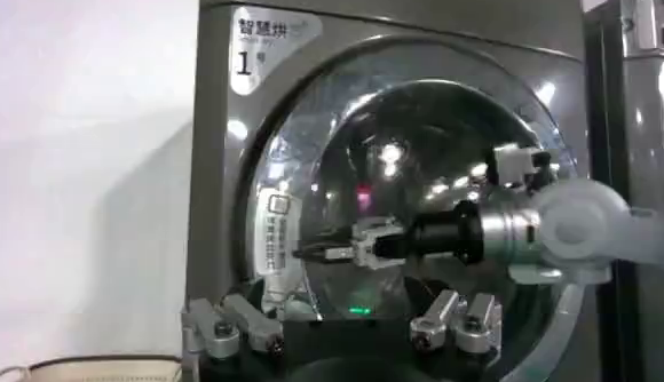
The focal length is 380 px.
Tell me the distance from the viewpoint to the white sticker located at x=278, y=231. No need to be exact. About 492 millimetres.
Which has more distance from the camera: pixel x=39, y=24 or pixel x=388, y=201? Pixel x=39, y=24.
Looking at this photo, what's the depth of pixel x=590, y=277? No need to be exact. About 443 millimetres.
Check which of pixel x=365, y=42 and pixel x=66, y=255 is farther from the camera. Pixel x=66, y=255.
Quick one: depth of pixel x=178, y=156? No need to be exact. About 1285 millimetres.
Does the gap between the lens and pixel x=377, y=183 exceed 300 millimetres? Yes.
